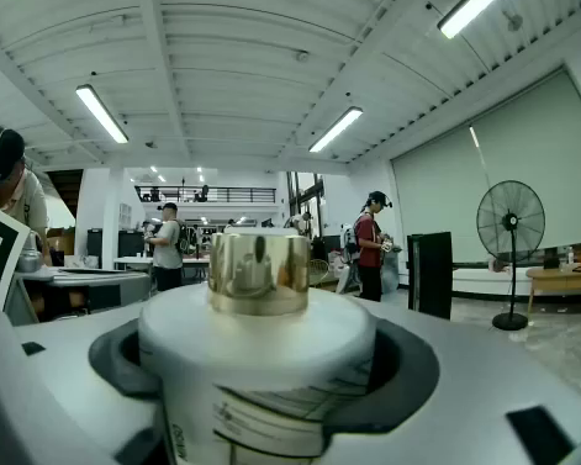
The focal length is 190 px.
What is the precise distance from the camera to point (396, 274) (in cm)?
327.2

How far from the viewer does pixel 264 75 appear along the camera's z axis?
1.535 metres

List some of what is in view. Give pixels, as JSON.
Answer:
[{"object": "container", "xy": [249, 397]}]

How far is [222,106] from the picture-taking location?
1920 mm

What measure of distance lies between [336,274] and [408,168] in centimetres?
252.8

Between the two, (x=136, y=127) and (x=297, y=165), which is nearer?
(x=136, y=127)

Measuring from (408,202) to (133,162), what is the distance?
208.70 inches

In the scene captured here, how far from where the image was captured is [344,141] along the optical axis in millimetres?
3189

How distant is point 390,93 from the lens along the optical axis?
6.297 feet

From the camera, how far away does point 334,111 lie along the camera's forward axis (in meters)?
2.299

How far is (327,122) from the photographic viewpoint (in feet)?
8.415

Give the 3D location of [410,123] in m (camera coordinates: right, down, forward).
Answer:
(2.126, -1.759, 2.651)

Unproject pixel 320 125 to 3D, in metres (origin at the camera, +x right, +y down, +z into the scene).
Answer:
(0.505, -1.645, 2.607)

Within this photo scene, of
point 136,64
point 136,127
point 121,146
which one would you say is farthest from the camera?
point 121,146

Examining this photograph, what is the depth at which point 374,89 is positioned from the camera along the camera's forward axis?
6.093 feet

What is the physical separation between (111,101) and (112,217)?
6.879 ft

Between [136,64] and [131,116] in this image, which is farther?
[131,116]

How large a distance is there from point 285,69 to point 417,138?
8.347 ft
